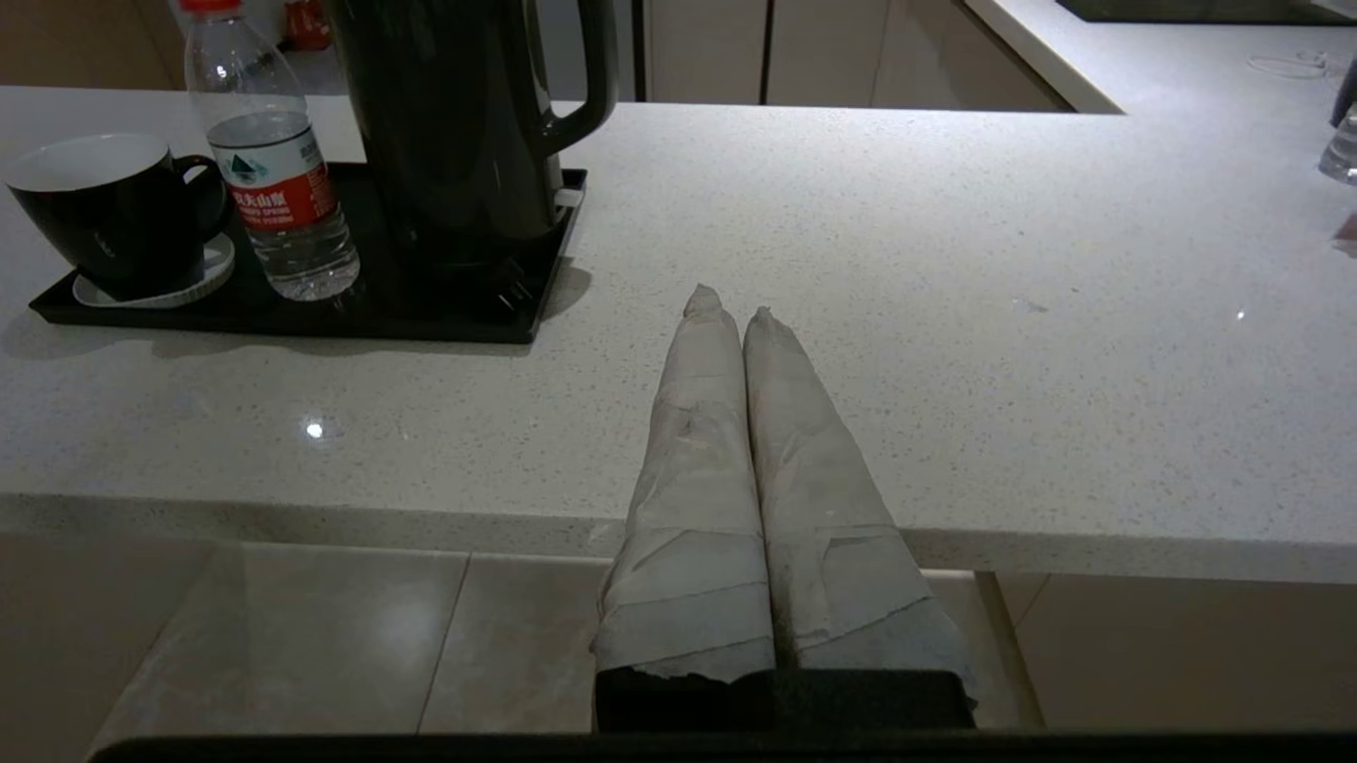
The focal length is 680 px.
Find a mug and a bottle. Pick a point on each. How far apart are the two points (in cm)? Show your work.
Mug: at (101, 189), depth ≈ 40.8 cm
Bottle: at (247, 93), depth ≈ 40.4 cm
Gap across the image ≈ 10.8 cm
Depth gap = 40.8 - 40.4 = 0.4 cm
Distance = sqrt(gap across the image^2 + depth gap^2) = sqrt(10.8^2 + 0.4^2) = 10.8 cm
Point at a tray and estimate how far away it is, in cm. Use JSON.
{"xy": [384, 308], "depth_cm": 46.1}
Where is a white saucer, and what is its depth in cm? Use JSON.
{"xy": [218, 250], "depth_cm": 48.7}
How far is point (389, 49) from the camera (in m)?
0.41
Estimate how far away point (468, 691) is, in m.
1.08
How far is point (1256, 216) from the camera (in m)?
0.58
